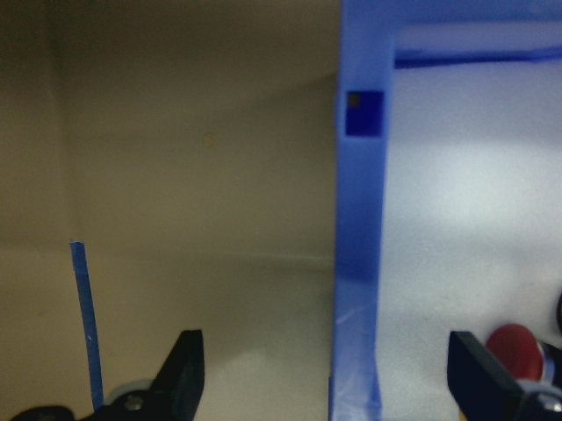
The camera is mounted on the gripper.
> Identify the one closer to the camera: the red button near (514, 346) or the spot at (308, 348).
the red button near (514, 346)
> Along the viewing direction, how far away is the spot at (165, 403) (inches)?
around 4.2 inches
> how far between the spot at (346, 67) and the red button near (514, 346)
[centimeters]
around 19.6 centimeters
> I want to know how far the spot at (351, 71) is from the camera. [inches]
around 3.5 inches
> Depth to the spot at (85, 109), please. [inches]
around 9.3 inches
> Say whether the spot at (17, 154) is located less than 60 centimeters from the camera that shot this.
yes
